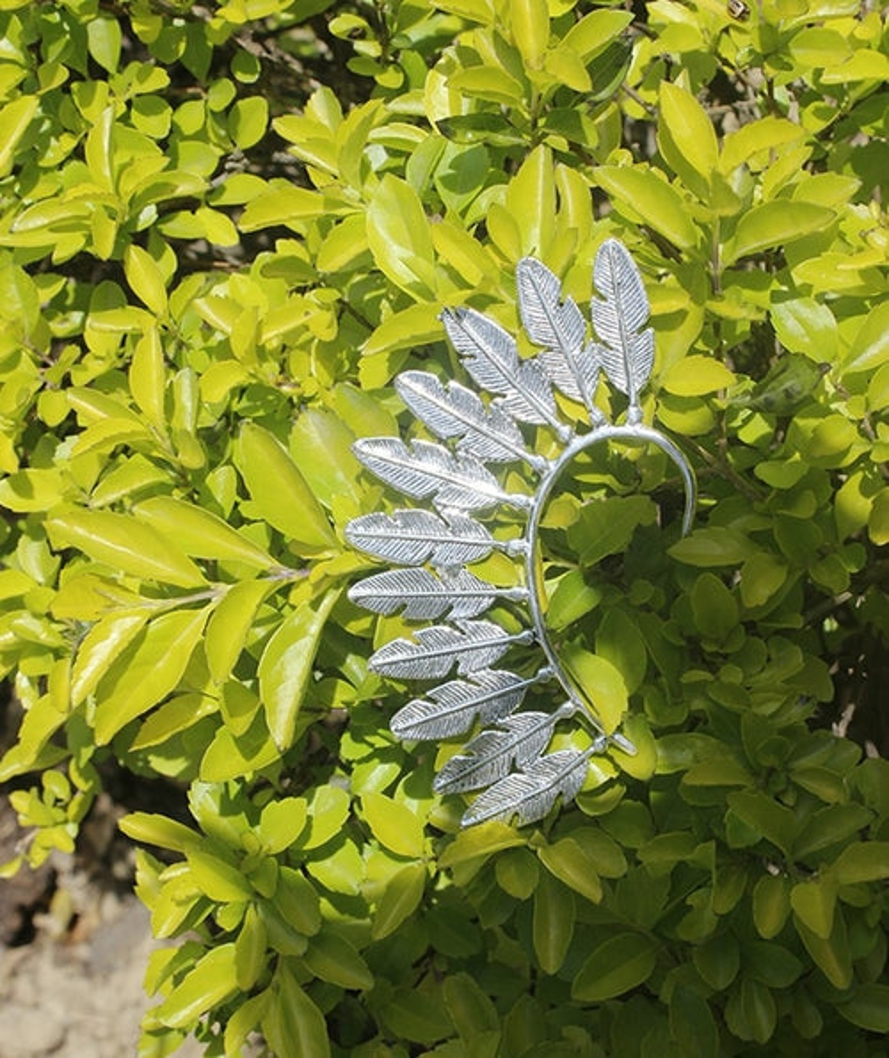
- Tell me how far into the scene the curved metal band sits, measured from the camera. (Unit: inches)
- Around 12.2 in.
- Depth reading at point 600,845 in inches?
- Around 12.9 in.
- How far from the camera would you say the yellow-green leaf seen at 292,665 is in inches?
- Around 12.3 in.
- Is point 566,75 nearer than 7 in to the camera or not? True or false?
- False.
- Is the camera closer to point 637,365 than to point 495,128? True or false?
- True.
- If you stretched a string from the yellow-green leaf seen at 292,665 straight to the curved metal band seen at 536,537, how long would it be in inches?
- Around 1.9 in.
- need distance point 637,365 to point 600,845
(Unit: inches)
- Around 3.5 in.
